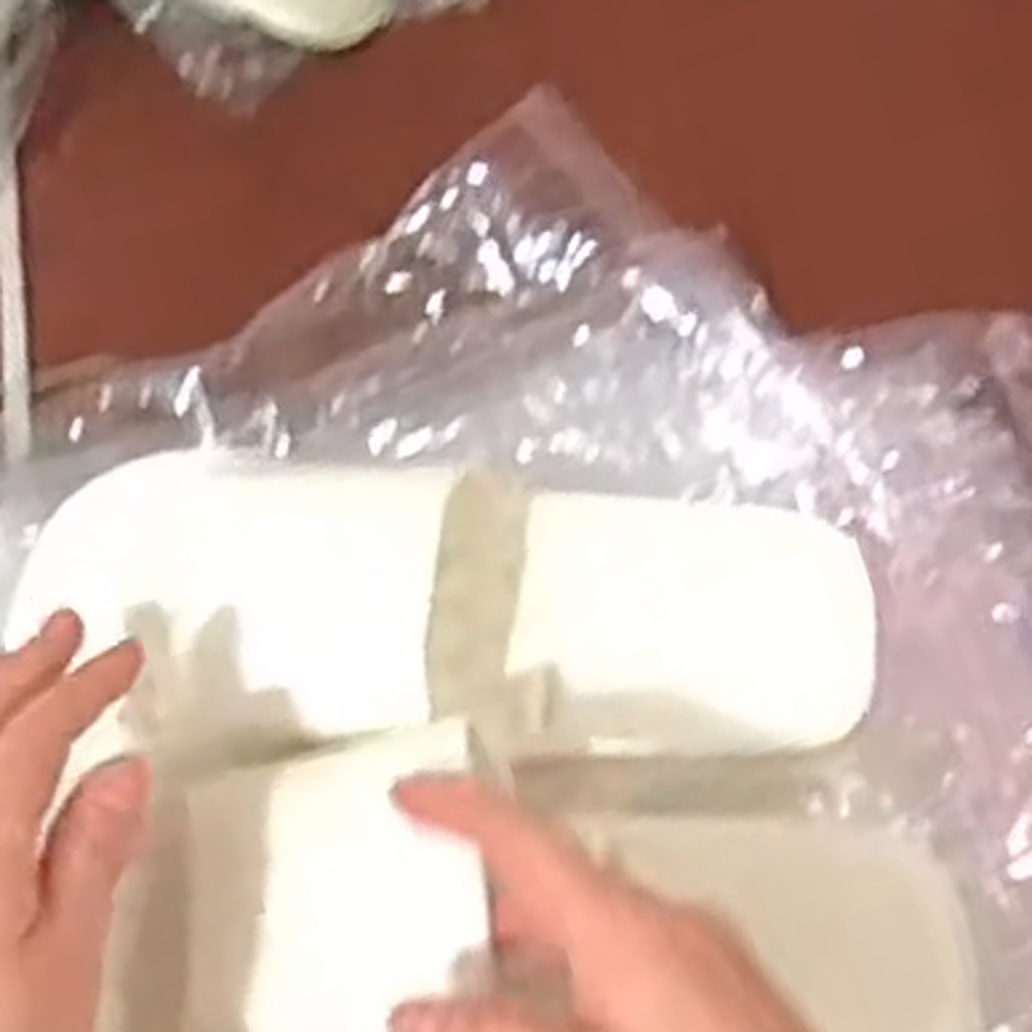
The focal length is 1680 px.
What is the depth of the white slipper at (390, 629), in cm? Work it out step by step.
Edge pixels: (6, 613), (874, 608)
Actual size across the line of sight ≈ 27.9 cm
Size in pixels = √((874 − 6)² + (613 − 608)²) = 868 px
Depth = focal length × actual size / size in pixels = 1680 × 27.9 / 868 = 54.0 cm
